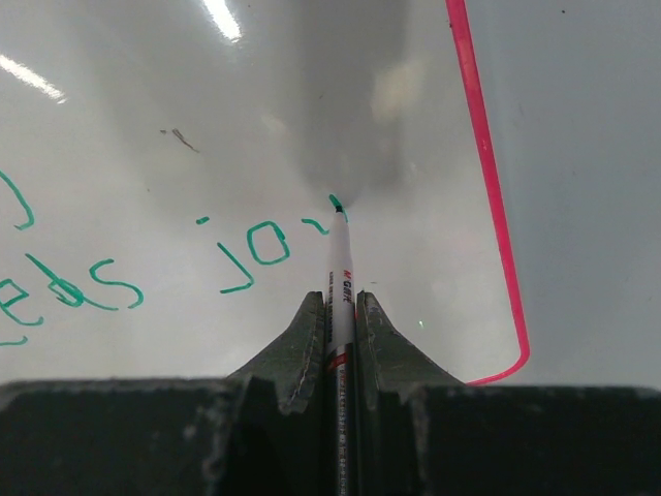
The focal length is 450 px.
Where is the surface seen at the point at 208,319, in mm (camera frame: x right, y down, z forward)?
(-64, 38, 237)

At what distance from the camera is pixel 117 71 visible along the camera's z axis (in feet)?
0.498

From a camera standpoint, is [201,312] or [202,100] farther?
[201,312]

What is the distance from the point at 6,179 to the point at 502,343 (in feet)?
0.847

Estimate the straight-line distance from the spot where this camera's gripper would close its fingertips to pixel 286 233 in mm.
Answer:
61

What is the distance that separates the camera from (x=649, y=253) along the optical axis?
243mm

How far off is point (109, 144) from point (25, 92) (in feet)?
0.098

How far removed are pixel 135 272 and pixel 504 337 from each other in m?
0.203

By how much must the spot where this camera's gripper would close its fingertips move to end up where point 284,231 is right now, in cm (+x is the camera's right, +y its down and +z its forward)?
(-2.5, -2.5, 5.0)

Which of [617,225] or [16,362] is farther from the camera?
[16,362]

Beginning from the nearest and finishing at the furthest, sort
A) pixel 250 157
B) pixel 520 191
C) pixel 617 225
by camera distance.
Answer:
pixel 250 157 < pixel 520 191 < pixel 617 225

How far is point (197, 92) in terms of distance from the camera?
0.157 meters

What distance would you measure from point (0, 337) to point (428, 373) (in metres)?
0.252

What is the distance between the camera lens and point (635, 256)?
244 millimetres

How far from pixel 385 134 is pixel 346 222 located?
0.133ft

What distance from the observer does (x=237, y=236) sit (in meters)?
0.200

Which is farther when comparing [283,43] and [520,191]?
[520,191]

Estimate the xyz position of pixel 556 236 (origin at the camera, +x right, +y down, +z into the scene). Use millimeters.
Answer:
(118, -6, 226)

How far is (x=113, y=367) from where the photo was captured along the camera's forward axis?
0.857ft

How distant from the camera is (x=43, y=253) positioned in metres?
0.203

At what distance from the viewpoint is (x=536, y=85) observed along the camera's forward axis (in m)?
0.170

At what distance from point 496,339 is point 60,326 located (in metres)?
0.241

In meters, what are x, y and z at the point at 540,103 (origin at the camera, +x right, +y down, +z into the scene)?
(0.085, -0.058, 0.176)

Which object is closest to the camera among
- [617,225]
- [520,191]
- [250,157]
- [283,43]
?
[283,43]

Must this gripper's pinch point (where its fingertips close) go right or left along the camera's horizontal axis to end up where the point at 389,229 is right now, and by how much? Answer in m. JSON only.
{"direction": "right", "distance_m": 0.022}

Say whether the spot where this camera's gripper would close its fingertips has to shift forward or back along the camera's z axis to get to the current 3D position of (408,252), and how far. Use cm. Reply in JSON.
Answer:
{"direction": "forward", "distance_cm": 6.1}

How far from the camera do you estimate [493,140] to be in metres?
0.183
